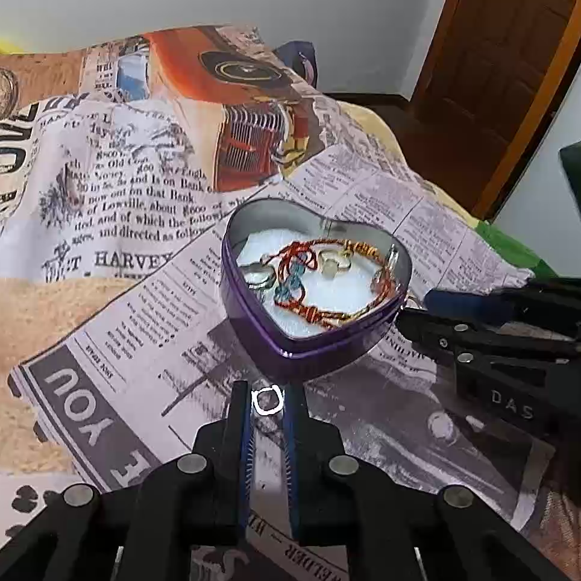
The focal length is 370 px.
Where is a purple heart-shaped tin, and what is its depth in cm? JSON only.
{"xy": [264, 334], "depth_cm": 15.4}
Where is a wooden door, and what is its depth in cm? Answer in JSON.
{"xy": [511, 32], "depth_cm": 109.7}
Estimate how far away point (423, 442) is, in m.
0.146
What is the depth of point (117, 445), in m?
0.138
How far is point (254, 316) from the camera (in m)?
0.159
